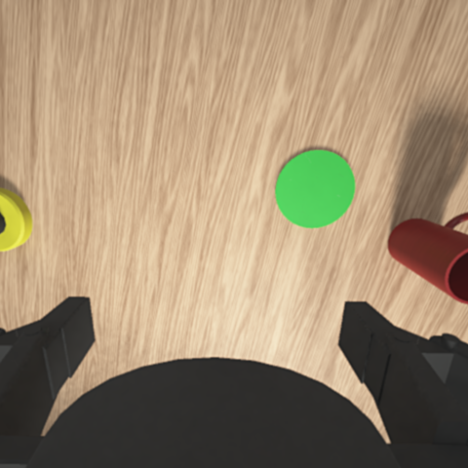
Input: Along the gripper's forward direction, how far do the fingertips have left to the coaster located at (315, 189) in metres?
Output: The coaster located at (315, 189): 0.27 meters.
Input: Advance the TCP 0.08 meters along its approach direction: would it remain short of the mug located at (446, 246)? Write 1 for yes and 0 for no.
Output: 1
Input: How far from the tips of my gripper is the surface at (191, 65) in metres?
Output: 0.33 meters.
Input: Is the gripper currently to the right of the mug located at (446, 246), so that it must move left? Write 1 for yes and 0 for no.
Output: 0
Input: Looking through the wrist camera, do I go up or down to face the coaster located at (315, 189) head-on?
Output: Up, in the image.
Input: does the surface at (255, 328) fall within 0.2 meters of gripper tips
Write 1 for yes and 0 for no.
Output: 0
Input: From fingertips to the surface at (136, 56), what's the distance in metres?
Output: 0.36 meters away.
